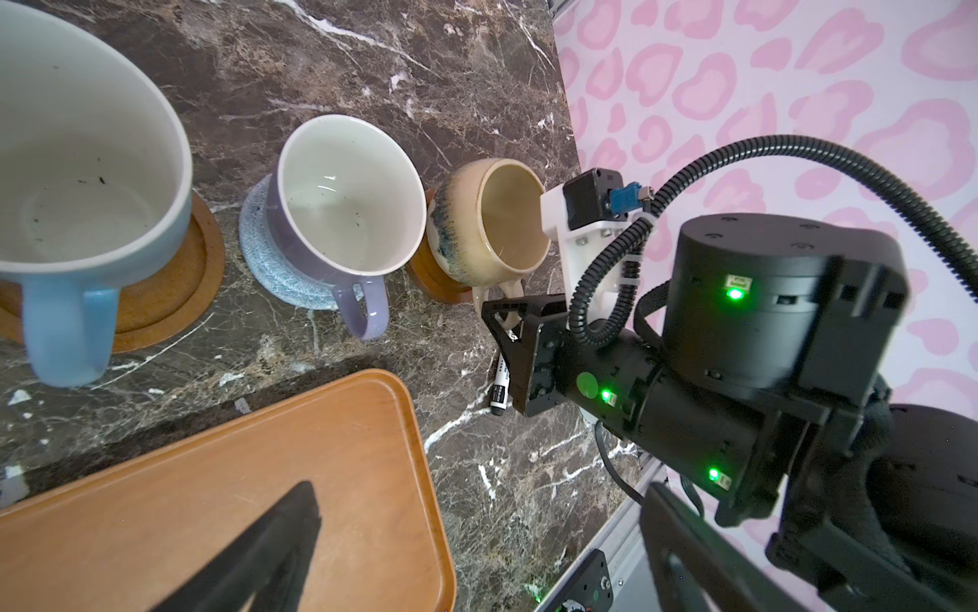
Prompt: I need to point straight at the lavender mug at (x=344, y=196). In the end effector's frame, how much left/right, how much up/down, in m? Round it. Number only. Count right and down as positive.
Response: [-0.11, -0.04]

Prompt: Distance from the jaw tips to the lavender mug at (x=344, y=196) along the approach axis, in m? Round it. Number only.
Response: 0.22

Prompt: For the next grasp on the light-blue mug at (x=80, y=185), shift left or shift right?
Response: left

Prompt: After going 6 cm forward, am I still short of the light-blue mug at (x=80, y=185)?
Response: yes

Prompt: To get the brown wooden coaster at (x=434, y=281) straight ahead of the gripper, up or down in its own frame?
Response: down

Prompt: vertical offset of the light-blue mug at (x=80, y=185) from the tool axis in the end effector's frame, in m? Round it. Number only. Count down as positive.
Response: -0.06

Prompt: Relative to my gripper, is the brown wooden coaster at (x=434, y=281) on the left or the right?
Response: left

